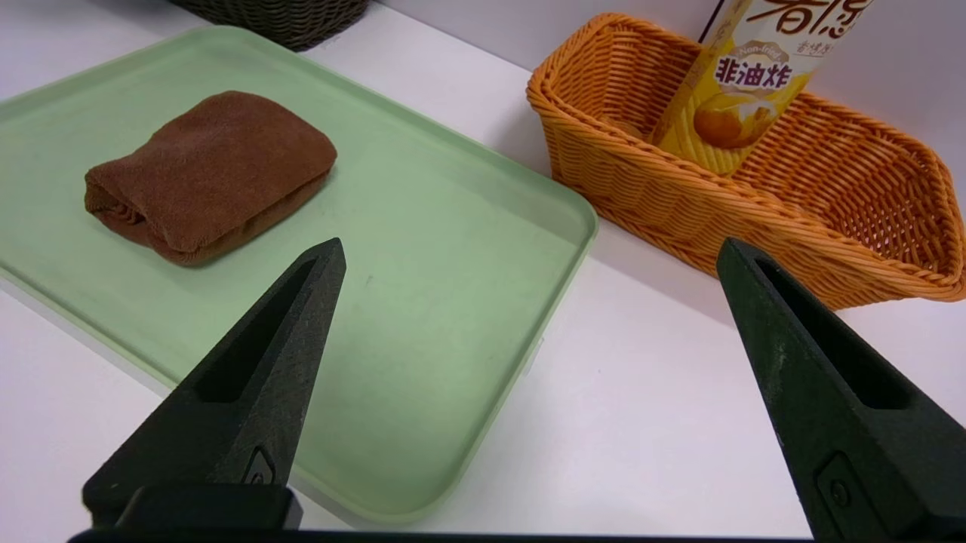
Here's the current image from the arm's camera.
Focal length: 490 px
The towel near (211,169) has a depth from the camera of 0.265 m.
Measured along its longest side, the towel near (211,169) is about 0.127 m.
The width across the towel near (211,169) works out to 0.084 m.
